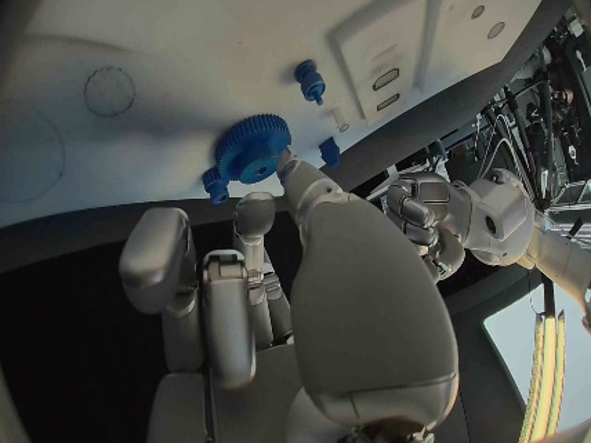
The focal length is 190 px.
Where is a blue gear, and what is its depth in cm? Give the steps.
Pixel: (247, 152)
Endpoints: (216, 167), (289, 131)
Size in the image = √((289 - 216)² + (167 - 131)²) = 81 px
Actual size ≈ 5.7 cm
Depth = focal length · actual size / size in the image = 190 · 5.7 / 81 = 13.4 cm
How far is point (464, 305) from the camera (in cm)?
203.6
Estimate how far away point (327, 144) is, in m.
0.192
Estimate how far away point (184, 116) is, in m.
0.081
